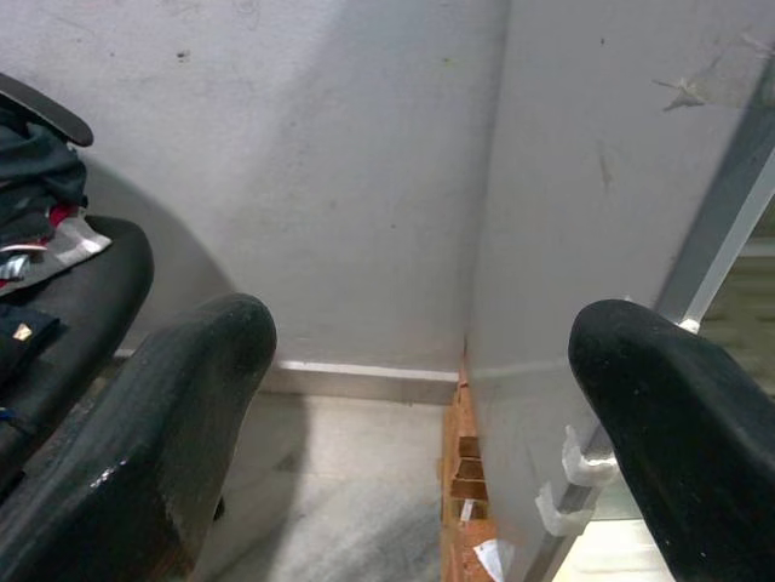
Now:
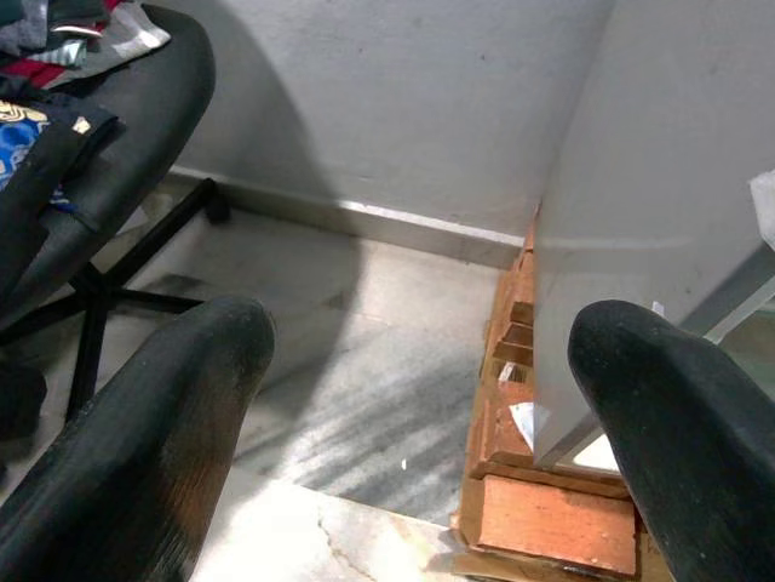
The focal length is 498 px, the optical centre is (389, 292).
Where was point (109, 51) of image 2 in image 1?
[52, 260]
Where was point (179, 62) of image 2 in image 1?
[120, 262]
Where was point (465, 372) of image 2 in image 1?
[426, 518]
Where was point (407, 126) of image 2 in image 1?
[335, 288]
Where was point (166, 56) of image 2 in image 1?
[107, 258]
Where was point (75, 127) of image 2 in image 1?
[16, 335]
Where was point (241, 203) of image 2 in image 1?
hidden
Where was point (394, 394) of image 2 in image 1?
[357, 556]
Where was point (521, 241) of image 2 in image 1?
[456, 377]
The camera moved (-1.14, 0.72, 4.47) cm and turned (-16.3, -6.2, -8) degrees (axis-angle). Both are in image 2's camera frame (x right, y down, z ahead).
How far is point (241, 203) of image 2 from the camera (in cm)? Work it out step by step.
Same point in image 1: hidden, so can't triangulate
Depth by eye ≈ 98.0 cm
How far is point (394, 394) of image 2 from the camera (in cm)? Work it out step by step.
Same point in image 1: (357, 556)
Lens distortion: small
Without the rotation = (357, 556) rotated by (16.3, 6.2, 8) degrees = (388, 392)
Disparity in x = 388 - 394 = -6 px, too small to triangulate
Depth by eye ≈ 82.8 cm
